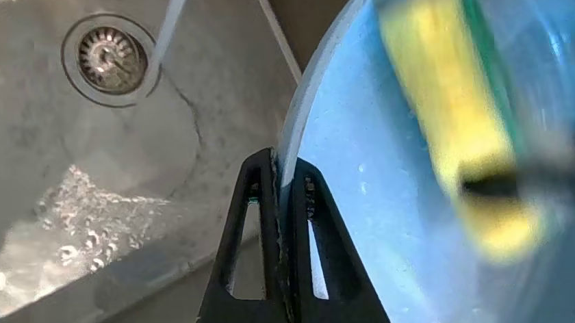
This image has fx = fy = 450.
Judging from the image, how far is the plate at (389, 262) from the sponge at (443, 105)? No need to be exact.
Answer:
That's roughly 68 mm.
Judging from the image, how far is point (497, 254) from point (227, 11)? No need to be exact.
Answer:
That's roughly 486 mm.
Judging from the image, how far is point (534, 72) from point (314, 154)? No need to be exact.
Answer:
That's roughly 120 mm.
